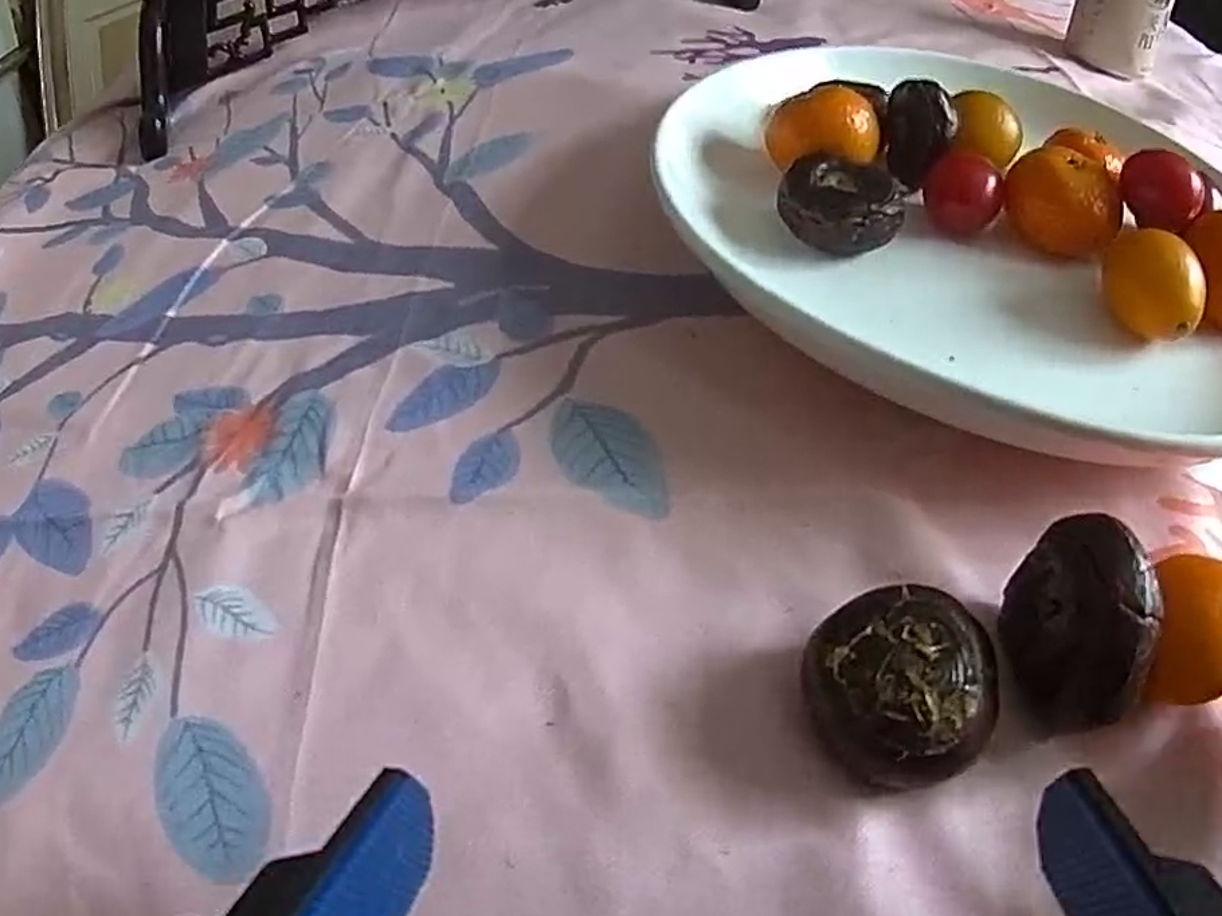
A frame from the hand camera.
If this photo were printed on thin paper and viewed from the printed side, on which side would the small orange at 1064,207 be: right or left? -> right
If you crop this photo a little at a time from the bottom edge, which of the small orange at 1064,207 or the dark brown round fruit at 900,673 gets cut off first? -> the dark brown round fruit
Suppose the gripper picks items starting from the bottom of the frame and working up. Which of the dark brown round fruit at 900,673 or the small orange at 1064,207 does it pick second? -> the small orange
